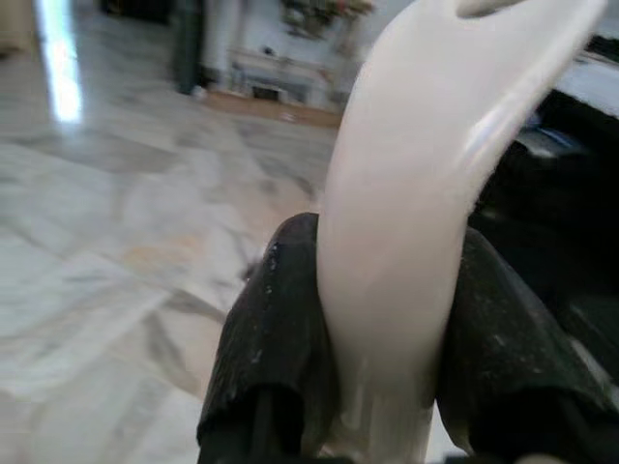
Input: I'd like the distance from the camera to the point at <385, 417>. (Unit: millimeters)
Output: 65 millimeters.
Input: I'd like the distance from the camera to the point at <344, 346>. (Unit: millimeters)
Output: 63 millimeters.
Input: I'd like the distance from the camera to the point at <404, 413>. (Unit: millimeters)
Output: 65 millimeters.
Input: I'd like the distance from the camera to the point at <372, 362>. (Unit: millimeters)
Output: 62 millimeters.
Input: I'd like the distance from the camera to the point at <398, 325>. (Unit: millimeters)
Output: 59 millimeters.
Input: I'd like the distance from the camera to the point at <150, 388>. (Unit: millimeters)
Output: 848 millimeters.
